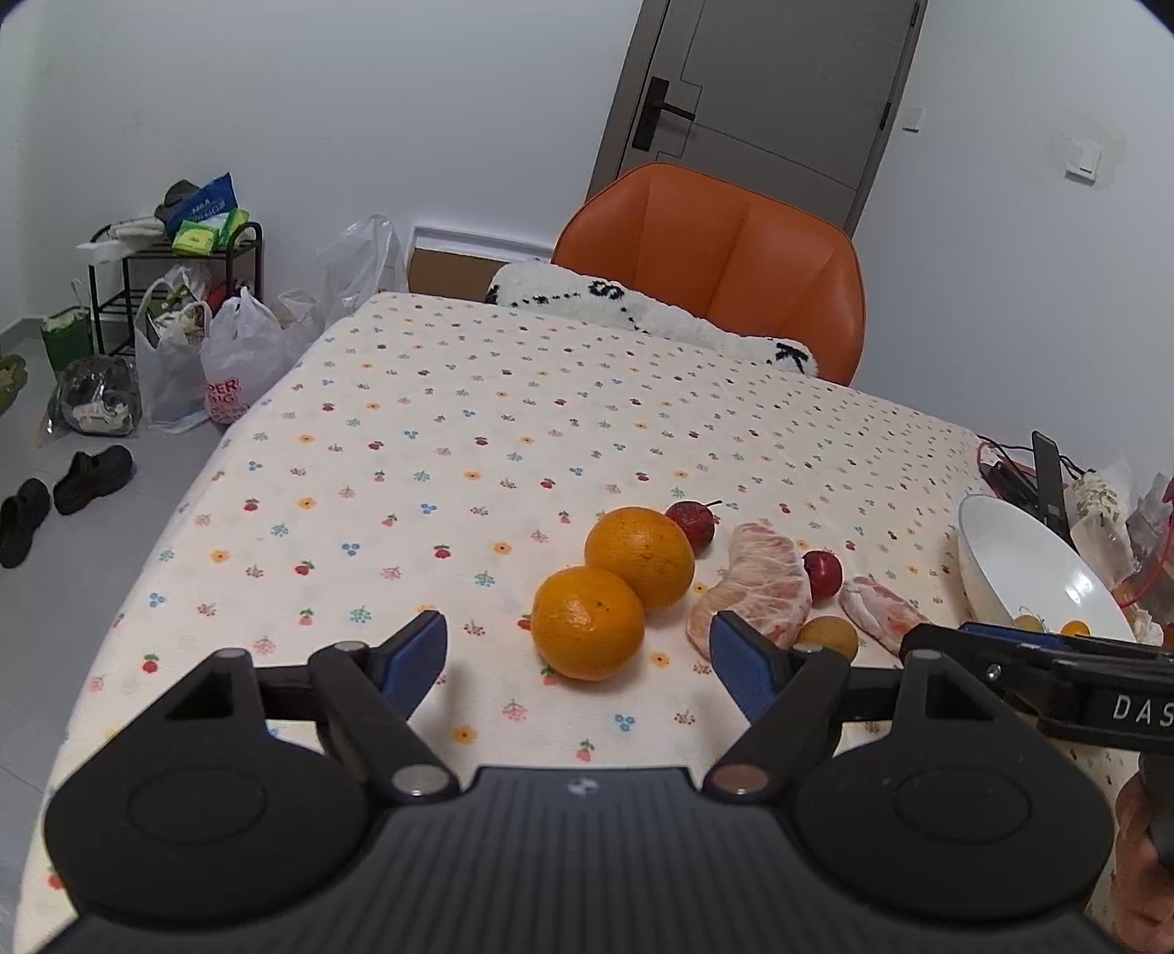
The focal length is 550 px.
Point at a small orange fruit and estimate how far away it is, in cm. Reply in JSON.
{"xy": [588, 617], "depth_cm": 17.2}
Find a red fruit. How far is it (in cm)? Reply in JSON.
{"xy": [821, 564], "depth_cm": 24.1}
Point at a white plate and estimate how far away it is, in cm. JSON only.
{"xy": [1017, 568], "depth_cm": 31.2}
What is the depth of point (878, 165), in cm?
138.0
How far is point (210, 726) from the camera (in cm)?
6.0
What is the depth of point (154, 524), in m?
1.01
